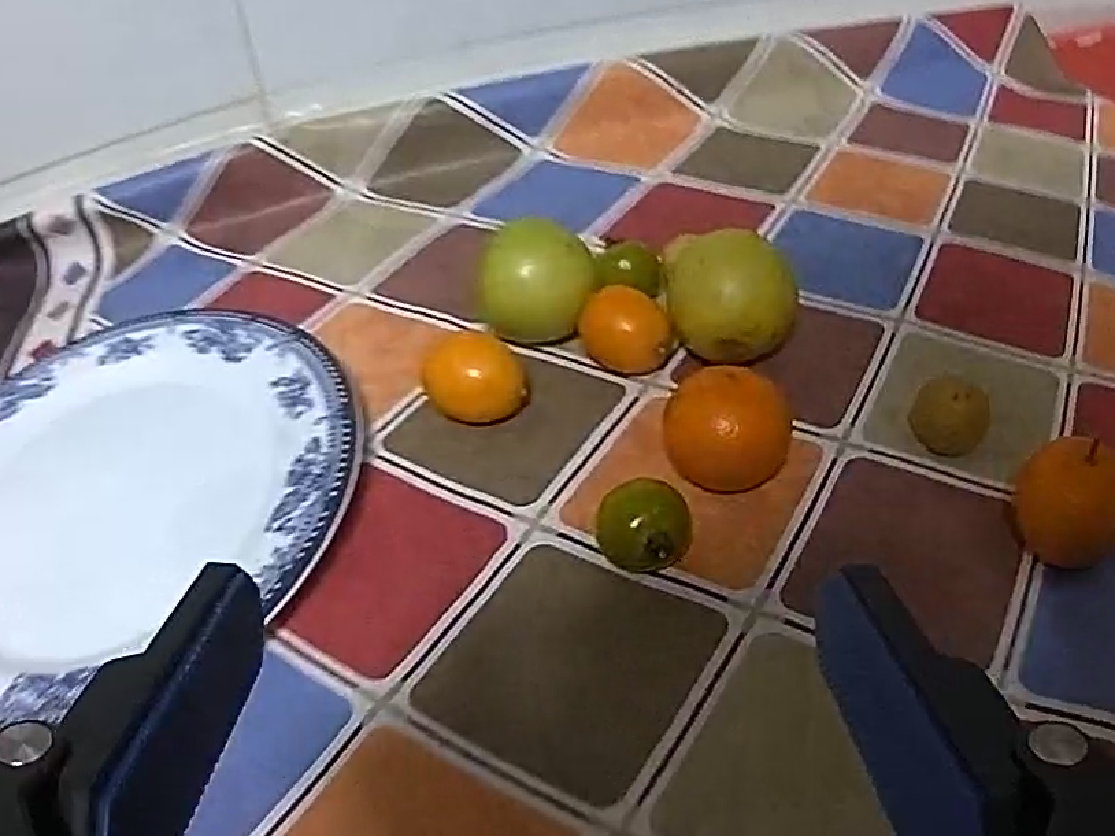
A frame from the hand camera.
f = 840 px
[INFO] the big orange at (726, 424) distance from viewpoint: 25 centimeters
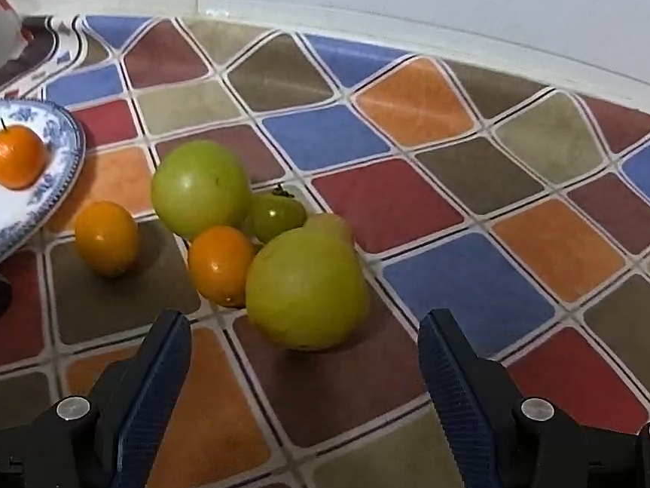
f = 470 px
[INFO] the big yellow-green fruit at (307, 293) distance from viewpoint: 16 centimeters
